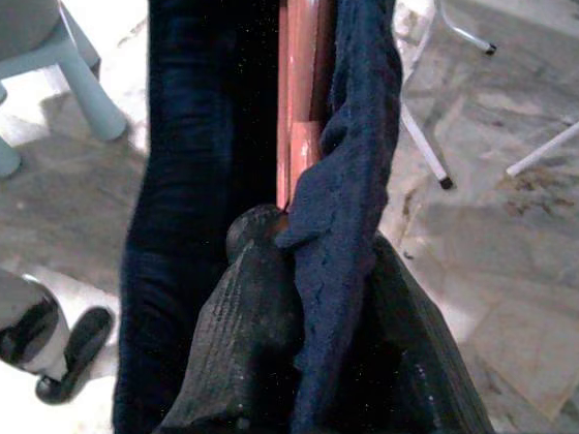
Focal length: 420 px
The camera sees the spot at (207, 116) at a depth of 15.6 centimetres.
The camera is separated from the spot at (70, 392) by 75.8 centimetres.
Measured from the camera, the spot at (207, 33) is 15.2 centimetres away.
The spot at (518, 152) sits 103.5 centimetres from the camera.
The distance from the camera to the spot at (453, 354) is 6.2 centimetres.
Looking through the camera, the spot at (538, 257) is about 92.5 centimetres away.
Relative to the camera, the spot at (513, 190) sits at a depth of 98.8 centimetres.
